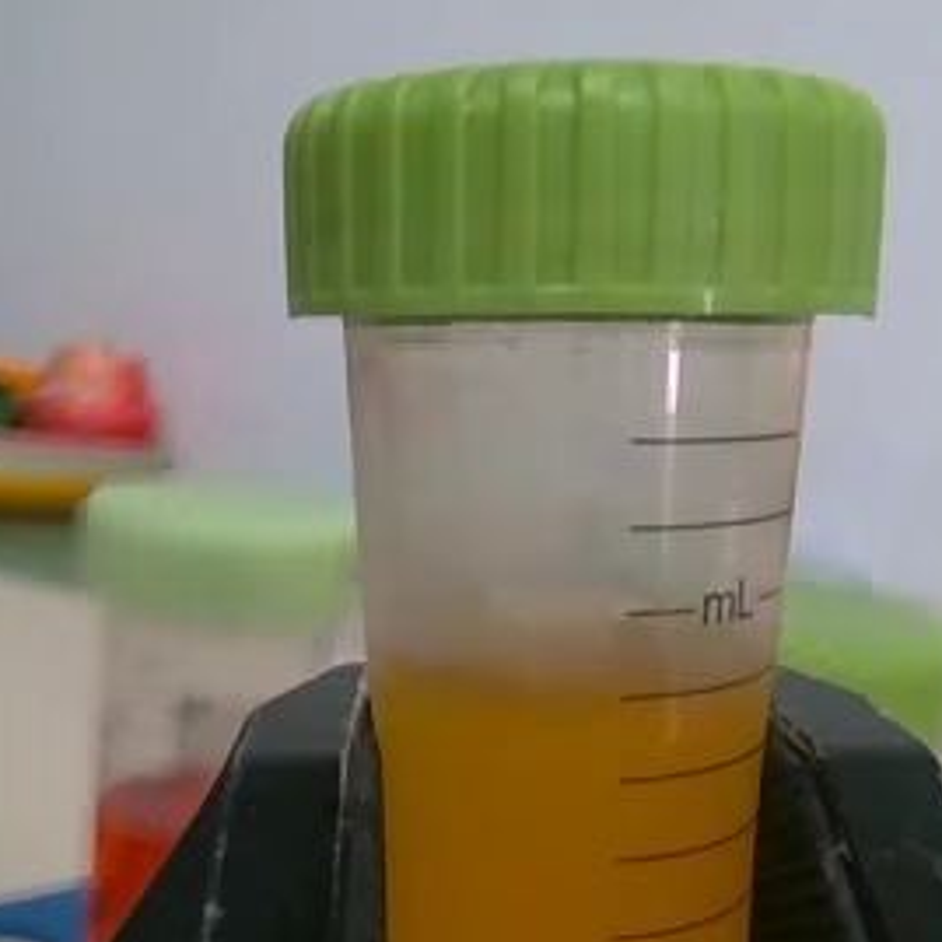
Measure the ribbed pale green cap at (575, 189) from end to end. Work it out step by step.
Real size ≈ 3.2 cm
Endpoints: (285, 189), (880, 189)
Size in the image = 880 - 285 = 595 px
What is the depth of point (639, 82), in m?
0.07
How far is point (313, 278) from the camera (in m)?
0.08
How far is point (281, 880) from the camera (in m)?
0.07
